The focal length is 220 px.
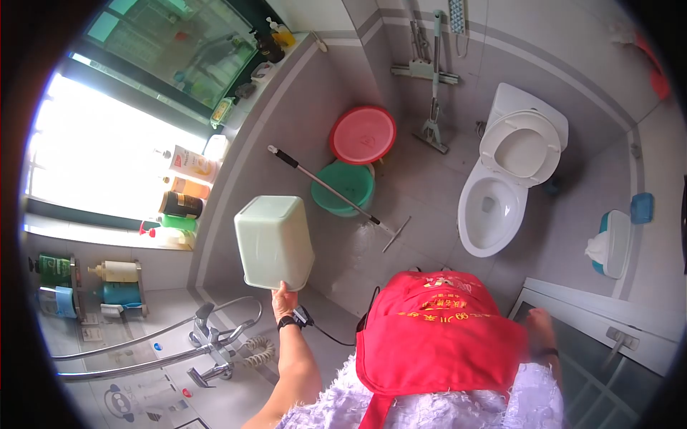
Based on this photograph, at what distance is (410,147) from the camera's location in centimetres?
144.1

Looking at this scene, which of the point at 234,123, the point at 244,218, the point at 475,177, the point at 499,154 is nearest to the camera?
the point at 244,218

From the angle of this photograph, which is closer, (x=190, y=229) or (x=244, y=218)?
(x=244, y=218)

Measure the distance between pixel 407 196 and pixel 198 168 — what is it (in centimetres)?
121.2

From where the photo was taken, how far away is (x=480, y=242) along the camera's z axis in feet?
3.21

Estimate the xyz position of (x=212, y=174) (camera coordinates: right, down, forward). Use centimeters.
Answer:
(-57.9, -19.3, 69.6)

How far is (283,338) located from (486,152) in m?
1.04

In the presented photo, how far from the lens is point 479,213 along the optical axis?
1.12 m

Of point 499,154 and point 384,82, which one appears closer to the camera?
point 499,154

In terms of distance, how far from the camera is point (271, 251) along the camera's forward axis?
0.57 metres

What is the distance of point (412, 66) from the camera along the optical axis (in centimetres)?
88.1

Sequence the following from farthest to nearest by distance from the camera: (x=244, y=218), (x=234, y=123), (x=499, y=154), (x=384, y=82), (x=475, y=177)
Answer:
(x=384, y=82), (x=475, y=177), (x=499, y=154), (x=234, y=123), (x=244, y=218)

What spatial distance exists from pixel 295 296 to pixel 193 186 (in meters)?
0.55

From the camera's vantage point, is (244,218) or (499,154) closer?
(244,218)

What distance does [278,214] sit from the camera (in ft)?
1.85

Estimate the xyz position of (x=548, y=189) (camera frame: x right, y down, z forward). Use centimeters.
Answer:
(121.0, -22.7, 104.1)

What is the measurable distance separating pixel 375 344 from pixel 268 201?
502 millimetres

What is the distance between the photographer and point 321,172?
4.274ft

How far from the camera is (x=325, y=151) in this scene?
1190 mm

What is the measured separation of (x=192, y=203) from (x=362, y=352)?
31.30 inches

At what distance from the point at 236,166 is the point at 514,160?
3.759ft

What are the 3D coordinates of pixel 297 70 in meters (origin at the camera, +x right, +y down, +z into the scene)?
(-0.280, -0.662, 0.748)

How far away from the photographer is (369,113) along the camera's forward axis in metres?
1.30
